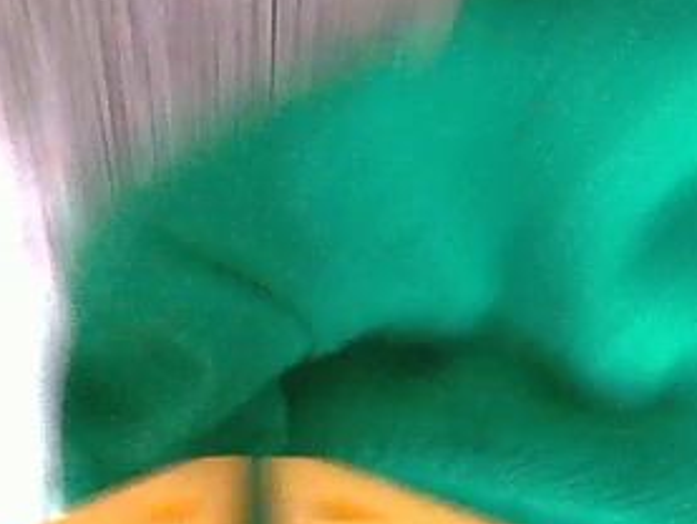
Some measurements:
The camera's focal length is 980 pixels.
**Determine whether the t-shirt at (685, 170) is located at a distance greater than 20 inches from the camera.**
No.

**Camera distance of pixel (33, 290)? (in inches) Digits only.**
7

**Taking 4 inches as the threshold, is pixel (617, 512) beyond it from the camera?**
Yes.

